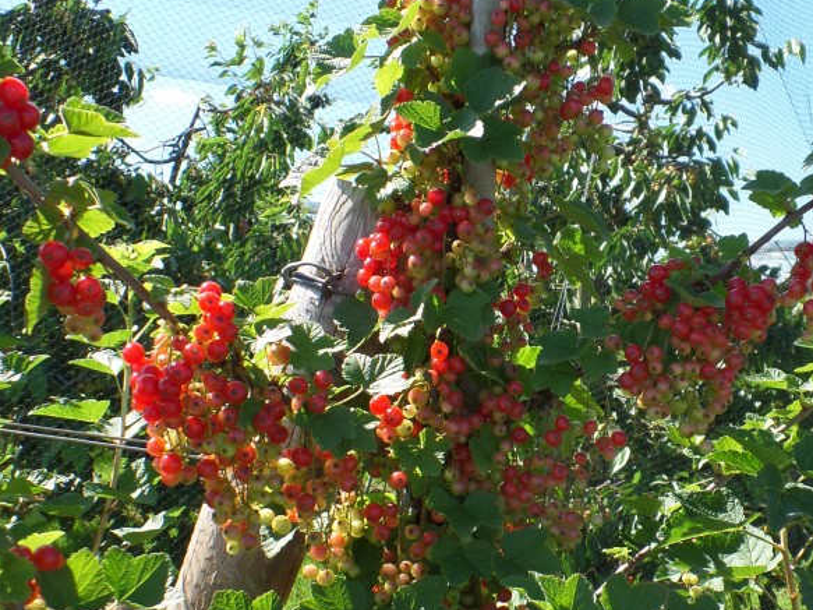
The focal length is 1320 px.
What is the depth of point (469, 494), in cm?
79.7
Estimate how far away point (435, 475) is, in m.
0.795
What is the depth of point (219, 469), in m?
0.740
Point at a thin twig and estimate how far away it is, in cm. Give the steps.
Position in the image: (96, 250)
Endpoints: (10, 169), (181, 328)
Size in pixels = √((181 − 10)² + (328 − 169)²) = 233 px
Actual size ≈ 12.4 cm
Depth = focal length × actual size ÷ size in pixels = 1320 × 12.4 ÷ 233 = 70.2 cm
